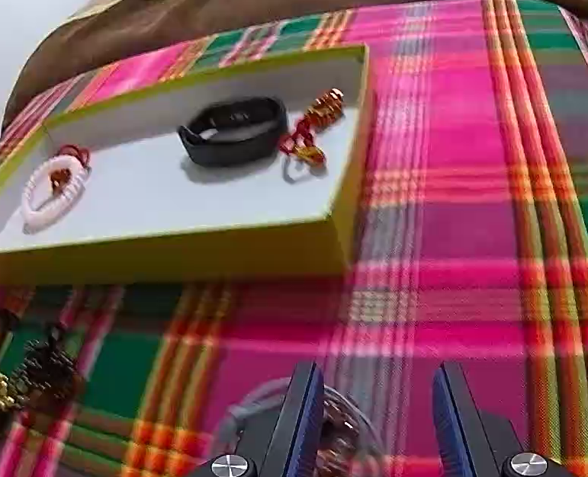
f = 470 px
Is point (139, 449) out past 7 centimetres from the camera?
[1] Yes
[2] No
1

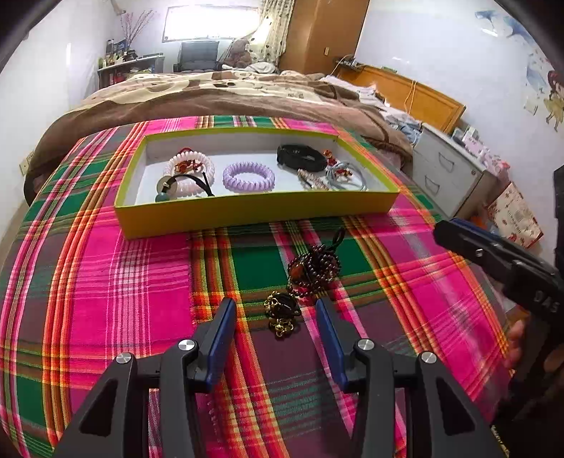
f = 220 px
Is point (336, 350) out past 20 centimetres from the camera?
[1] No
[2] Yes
1

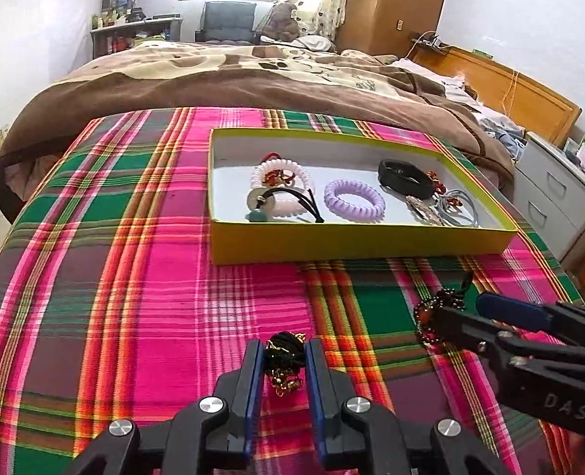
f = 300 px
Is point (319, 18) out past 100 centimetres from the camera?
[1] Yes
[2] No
1

